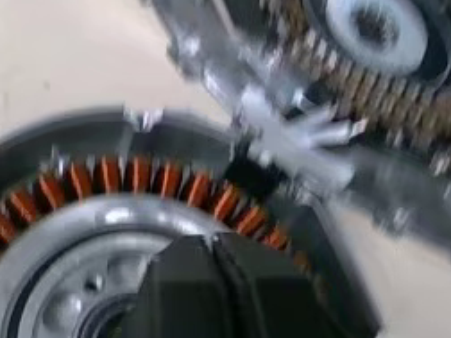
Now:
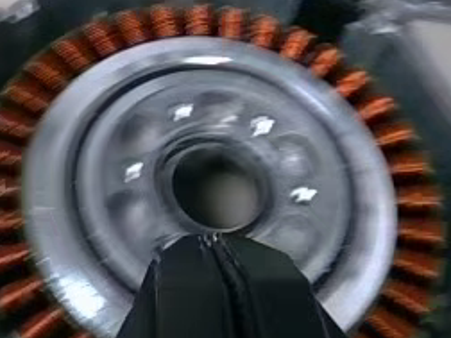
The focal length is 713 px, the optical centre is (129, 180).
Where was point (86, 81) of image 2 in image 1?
[31, 238]
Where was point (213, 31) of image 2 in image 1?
[153, 188]
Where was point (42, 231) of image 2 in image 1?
out of view
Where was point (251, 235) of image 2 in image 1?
out of view
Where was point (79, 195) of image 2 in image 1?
out of view
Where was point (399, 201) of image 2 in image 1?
out of view
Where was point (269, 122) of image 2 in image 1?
hidden
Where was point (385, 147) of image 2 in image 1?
hidden
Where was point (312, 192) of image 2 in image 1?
out of view
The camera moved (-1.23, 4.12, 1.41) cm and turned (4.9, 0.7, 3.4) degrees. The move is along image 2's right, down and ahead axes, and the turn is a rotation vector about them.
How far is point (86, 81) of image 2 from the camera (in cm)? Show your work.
Same point in image 1: (31, 238)
Lens distortion: small
Corrected for the turn = (31, 238) rotated by (-4.9, -0.7, -3.4) degrees = (26, 306)
Parallax in y = 306 − 81 = 225 px
Pixels from centre = 306 − 180 = 126 px
Depth = (focal length × move down − pixels from centre × move ahead) ÷ parallax = (713 × 4.12 − 126 × 1.41) ÷ 225 = (2937.56 − 177.66) ÷ 225 = 2759.9 ÷ 225 = 12.3 cm
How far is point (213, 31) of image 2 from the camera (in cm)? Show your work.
Same point in image 1: (153, 188)
Lens distortion: small
Corrected for the turn = (153, 188) rotated by (-4.9, -0.7, -3.4) degrees = (147, 248)
Parallax in y = 248 − 31 = 217 px
Pixels from centre = 248 − 180 = 68 px
Depth = (focal length × move down − pixels from centre × move ahead) ÷ parallax = (713 × 4.12 − 68 × 1.41) ÷ 217 = (2937.56 − 95.88) ÷ 217 = 2841.68 ÷ 217 = 13.1 cm
